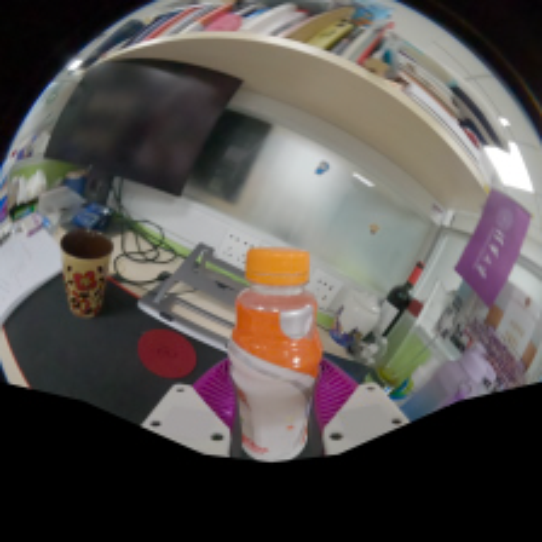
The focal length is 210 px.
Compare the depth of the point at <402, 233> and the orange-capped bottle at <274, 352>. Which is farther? point at <402, 233>
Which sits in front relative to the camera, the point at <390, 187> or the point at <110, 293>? point at <110, 293>
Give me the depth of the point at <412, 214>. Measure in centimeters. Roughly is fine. 47
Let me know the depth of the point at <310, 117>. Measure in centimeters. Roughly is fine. 40
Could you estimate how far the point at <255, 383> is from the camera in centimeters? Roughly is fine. 10
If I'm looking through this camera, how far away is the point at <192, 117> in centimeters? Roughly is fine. 34
